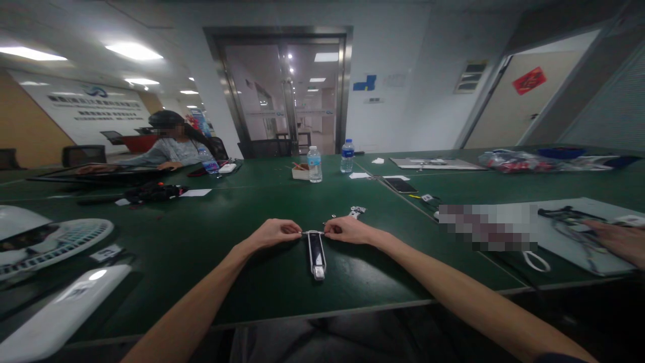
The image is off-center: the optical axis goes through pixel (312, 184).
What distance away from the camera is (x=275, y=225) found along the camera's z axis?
0.361 metres

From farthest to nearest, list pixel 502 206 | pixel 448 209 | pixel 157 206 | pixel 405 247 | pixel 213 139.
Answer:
pixel 213 139, pixel 157 206, pixel 448 209, pixel 502 206, pixel 405 247

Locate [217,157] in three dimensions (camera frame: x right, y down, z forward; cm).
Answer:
(-99.5, -37.1, 168.1)

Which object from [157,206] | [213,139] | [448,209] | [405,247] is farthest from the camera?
[213,139]

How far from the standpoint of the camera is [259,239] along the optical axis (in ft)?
1.081

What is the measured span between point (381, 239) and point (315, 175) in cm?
50.0

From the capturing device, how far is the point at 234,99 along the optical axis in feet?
8.140

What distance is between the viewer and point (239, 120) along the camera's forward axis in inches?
104.98

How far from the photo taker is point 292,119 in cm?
268.9

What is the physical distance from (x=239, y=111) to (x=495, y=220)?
327.5 centimetres

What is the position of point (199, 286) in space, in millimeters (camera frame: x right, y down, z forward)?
(-178, 214, 252)

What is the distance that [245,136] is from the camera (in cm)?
269.5

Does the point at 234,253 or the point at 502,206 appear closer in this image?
the point at 234,253

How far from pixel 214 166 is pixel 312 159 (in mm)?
639

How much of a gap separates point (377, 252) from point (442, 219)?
0.278 m

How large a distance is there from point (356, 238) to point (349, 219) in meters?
0.058

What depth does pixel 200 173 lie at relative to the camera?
0.989 meters

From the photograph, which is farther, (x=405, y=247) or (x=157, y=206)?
(x=157, y=206)

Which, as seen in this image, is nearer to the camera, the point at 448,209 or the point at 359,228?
the point at 359,228

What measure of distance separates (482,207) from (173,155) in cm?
198.7

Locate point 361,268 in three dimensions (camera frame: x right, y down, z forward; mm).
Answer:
(99, 226, 323)

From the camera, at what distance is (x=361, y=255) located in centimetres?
33.7

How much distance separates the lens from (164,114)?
1200mm
